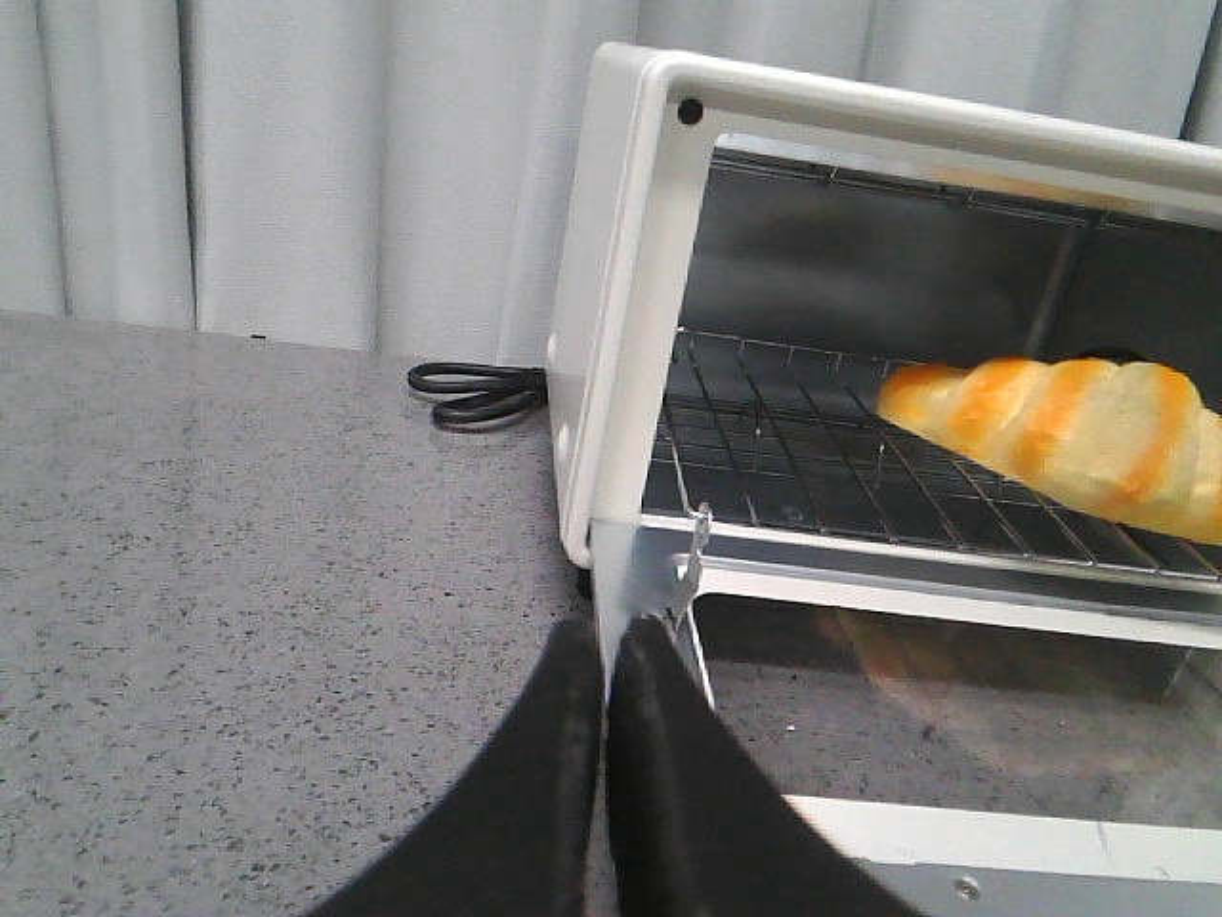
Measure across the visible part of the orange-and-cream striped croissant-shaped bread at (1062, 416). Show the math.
Actual size ≈ 5.2 cm
Endpoints: (1044, 492), (1076, 360)
Size in the image = √((1076 - 1044)² + (492 - 360)²) = 136 px
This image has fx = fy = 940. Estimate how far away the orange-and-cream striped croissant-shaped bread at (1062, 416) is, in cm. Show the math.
Depth = focal length · actual size / size in the image = 940 · 5.2 / 136 = 35.9 cm
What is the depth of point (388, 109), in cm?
56.2
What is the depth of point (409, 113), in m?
0.563
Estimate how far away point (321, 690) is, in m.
0.303
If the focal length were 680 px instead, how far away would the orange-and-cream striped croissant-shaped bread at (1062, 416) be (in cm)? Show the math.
Depth = focal length · actual size / size in the image = 680 · 5.2 / 136 = 26.0 cm
